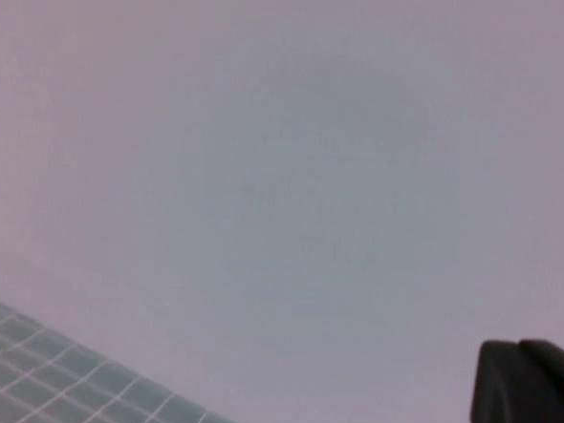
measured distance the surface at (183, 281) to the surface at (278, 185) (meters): 0.135
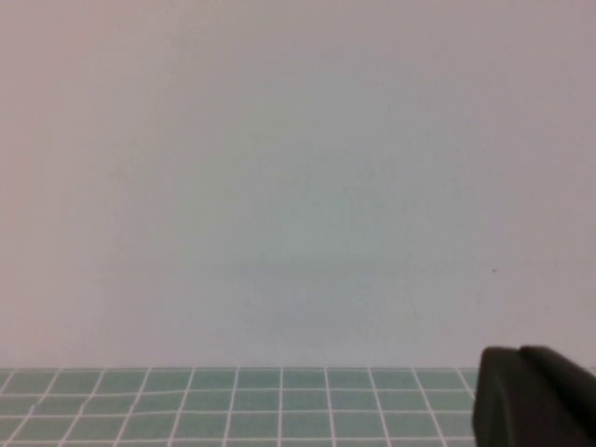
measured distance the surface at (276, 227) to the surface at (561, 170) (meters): 0.294
